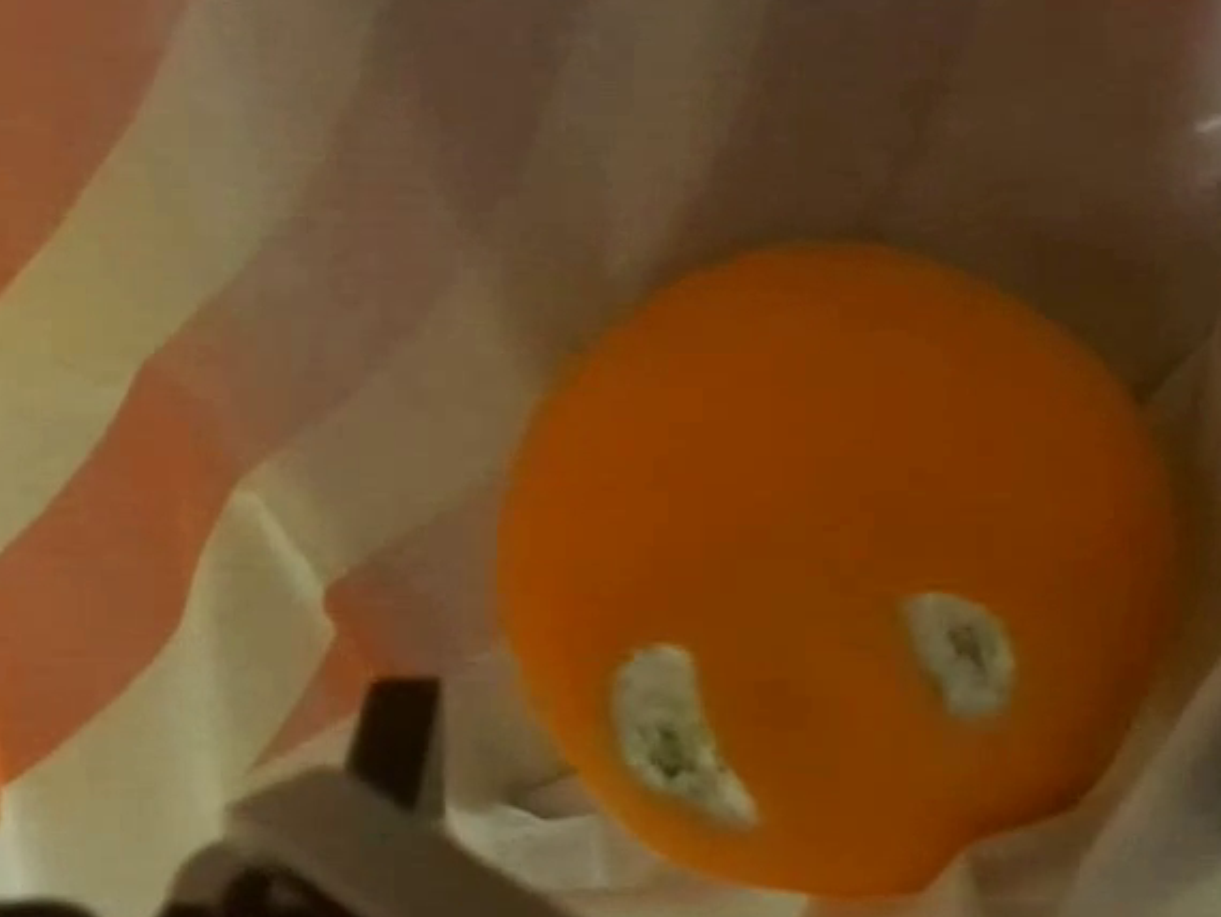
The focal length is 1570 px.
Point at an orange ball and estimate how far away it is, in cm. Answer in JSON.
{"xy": [836, 515], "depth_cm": 16.8}
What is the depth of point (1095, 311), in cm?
19.1
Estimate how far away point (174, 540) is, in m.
0.230
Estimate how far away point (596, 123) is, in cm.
18.7
